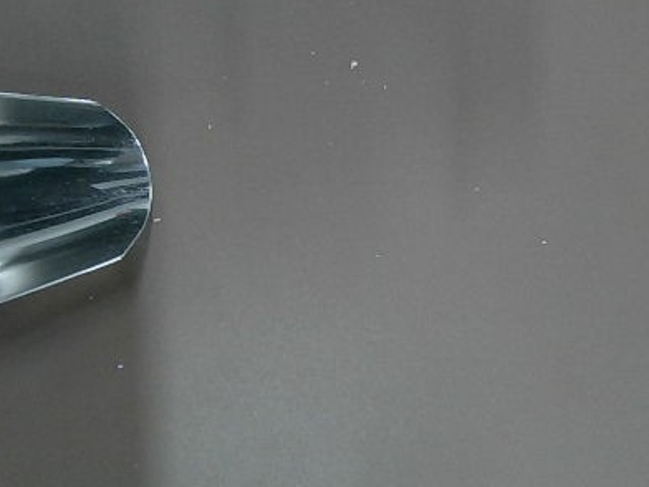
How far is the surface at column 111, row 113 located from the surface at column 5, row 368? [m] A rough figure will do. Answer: 0.13
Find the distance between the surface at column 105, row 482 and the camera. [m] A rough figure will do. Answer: 0.37
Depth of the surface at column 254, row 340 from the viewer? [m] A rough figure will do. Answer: 0.36
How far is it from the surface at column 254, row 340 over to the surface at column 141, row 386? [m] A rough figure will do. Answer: 0.06
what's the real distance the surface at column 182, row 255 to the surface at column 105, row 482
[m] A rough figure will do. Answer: 0.12
